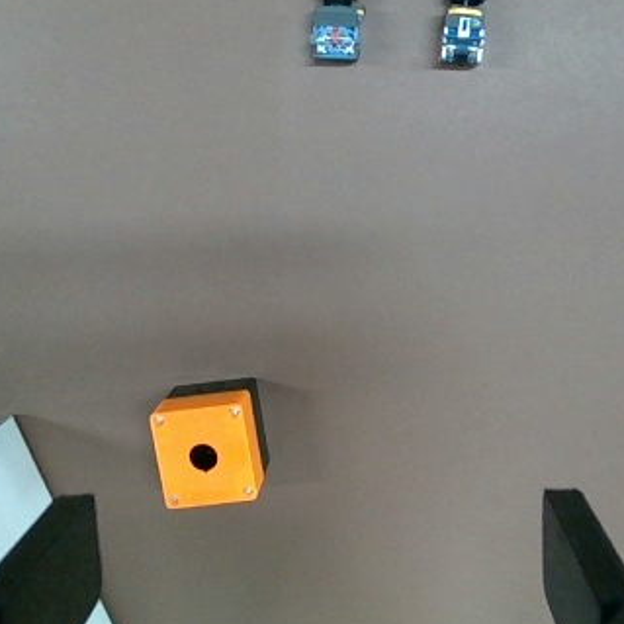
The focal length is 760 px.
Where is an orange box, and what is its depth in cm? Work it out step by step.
Position in the image: (206, 427)
Endpoints: (202, 383), (216, 504)
Apparent span = sqrt((216 - 202)**2 + (504 - 383)**2) = 122 px
Actual span ~ 9.5 cm
Depth = focal length * actual span / apparent span = 760 * 9.5 / 122 = 59.2 cm
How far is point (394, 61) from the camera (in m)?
0.59
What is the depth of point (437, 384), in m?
0.62
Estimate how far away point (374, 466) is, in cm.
63.6
